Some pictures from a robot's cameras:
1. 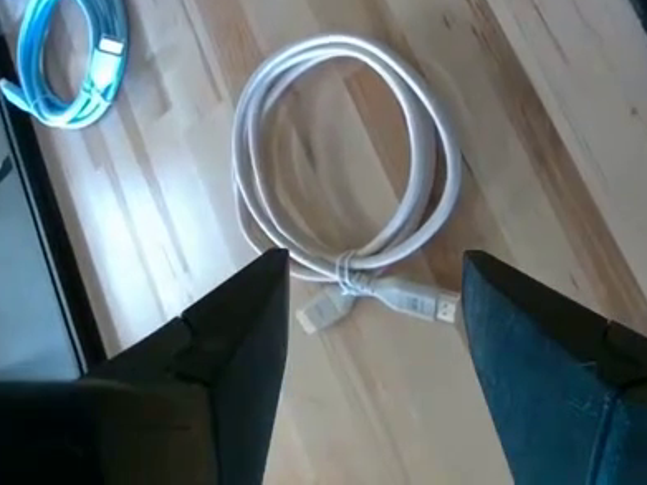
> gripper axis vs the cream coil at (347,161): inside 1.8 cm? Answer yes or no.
no
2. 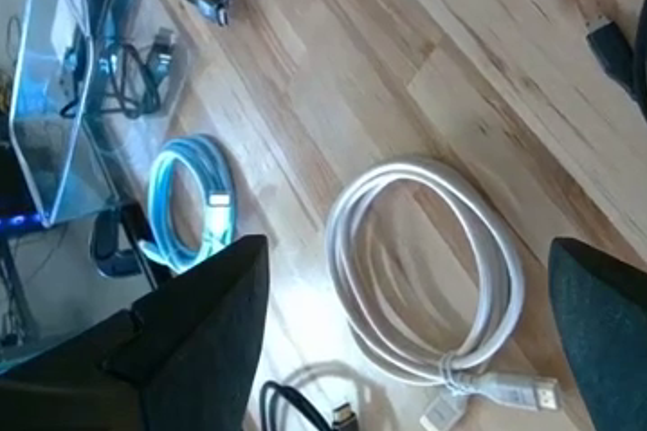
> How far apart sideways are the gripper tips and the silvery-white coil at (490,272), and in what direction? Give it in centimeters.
right by 5.5
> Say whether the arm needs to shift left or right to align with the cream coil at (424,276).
right
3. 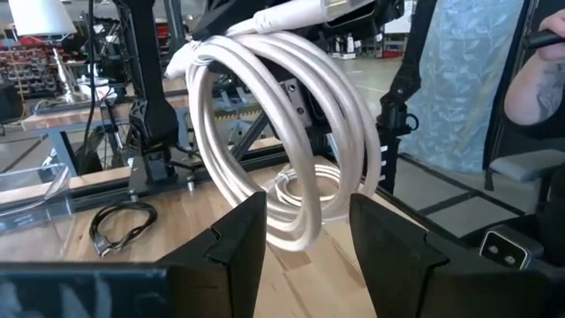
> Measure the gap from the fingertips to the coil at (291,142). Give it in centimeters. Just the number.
3.2
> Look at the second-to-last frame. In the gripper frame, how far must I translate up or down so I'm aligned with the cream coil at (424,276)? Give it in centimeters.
down by 13.0
